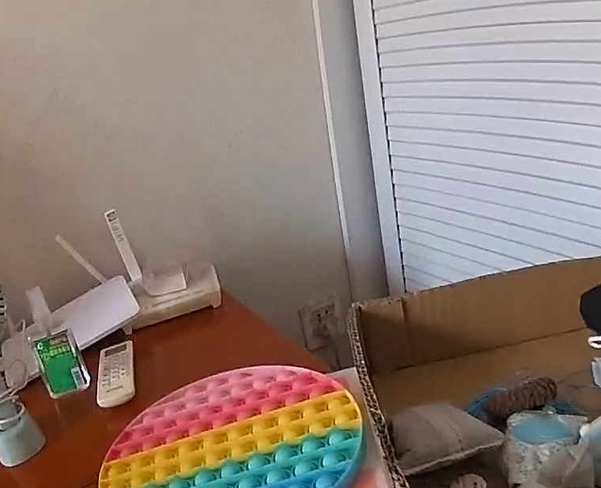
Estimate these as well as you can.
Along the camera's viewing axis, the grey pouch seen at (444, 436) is 12.0 inches out.
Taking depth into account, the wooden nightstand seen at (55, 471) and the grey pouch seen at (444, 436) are 16.1 inches apart.
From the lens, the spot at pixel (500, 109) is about 29.6 inches away.
